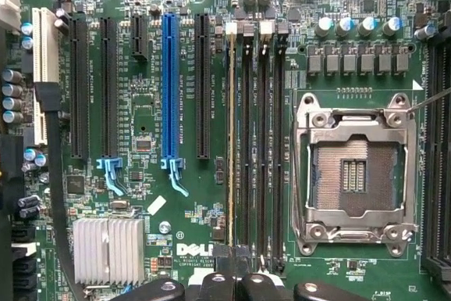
What's the distance between the heatsink located at (108, 245) and the blue connector located at (171, 161) (cm)? Leave out the unit.
7.2
Would you say the heatsink located at (108, 245) is wider than 3 cm? (yes/no)
yes
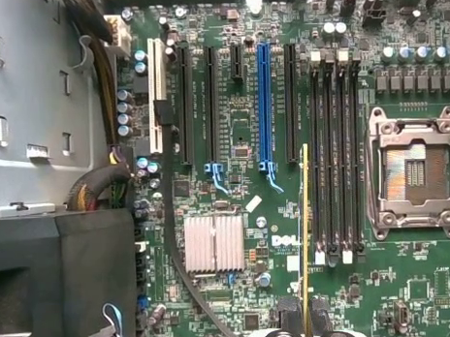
What's the distance between the motherboard located at (366, 82) and the heatsink located at (212, 236) (cm)? Leave out the unit.
17.0
